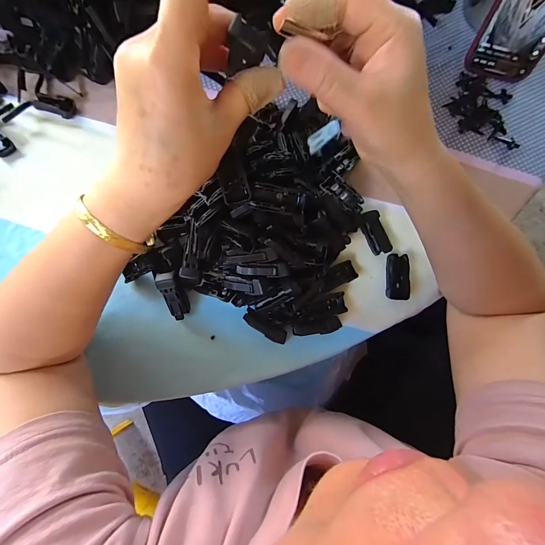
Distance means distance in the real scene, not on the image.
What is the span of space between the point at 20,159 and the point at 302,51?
0.352m

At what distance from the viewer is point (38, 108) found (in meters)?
0.350

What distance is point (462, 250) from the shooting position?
25.7 cm

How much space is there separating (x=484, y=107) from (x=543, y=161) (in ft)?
0.301

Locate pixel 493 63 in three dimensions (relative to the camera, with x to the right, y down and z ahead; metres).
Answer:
(0.265, -0.251, 0.369)

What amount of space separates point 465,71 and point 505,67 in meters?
0.043

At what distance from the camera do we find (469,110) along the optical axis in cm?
36.0

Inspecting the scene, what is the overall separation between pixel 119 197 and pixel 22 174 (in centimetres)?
24.9

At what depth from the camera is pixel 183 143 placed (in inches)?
6.34

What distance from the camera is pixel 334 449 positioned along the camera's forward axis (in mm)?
261

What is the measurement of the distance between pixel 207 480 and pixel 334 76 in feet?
0.895

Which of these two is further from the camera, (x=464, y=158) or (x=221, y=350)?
(x=464, y=158)

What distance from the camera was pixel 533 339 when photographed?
0.252m

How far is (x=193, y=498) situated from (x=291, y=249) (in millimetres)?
189

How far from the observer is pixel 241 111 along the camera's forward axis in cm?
18.0

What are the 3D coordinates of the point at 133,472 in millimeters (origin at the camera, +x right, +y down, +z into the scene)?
(-456, 656, 976)

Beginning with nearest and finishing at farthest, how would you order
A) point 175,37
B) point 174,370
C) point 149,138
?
1. point 175,37
2. point 149,138
3. point 174,370

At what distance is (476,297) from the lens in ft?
0.884

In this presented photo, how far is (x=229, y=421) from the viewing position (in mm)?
456

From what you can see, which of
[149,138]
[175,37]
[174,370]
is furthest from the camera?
[174,370]

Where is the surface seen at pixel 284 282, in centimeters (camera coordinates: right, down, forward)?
(1.0, 0.9, 26.2)

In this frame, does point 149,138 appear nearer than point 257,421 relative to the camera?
Yes

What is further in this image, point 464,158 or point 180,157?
point 464,158
